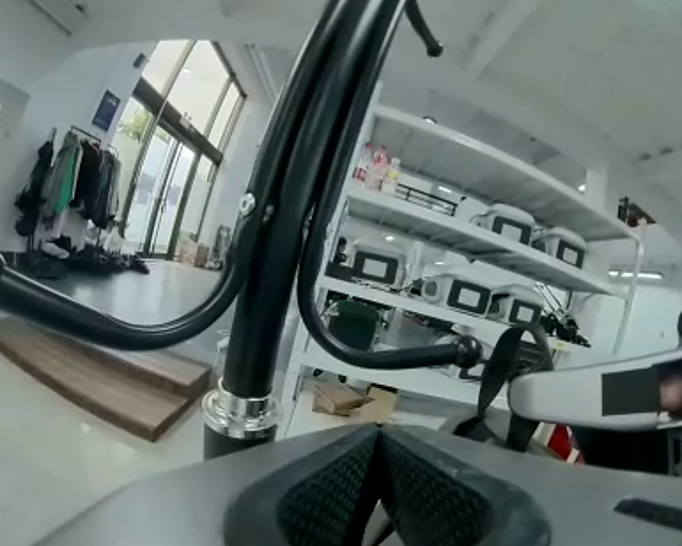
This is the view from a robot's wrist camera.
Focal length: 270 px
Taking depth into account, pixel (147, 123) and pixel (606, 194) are five hundred eighty-seven centimetres apart.
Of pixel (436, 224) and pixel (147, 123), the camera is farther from pixel (147, 123).
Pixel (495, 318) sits one hundred thirty-five centimetres from the camera.
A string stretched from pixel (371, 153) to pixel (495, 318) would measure one hundred eleven centimetres.
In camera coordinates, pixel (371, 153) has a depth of one hundred sixteen centimetres.
